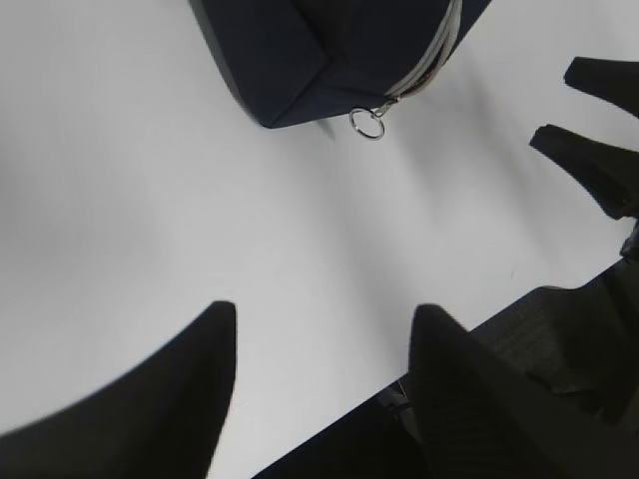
Pixel x=577, y=95 is at a depth of 531mm.
The z-distance from the camera to pixel x=436, y=156 is 452mm.
Pixel x=505, y=389 lies at roughly 81mm from the camera.
The camera sees pixel x=491, y=124 at a depth of 482mm.
Measured from the camera, pixel x=412, y=97 is 453mm away.
The depth of pixel x=124, y=207 is 347mm.
The z-distance from the camera to pixel x=97, y=195 is 342mm.
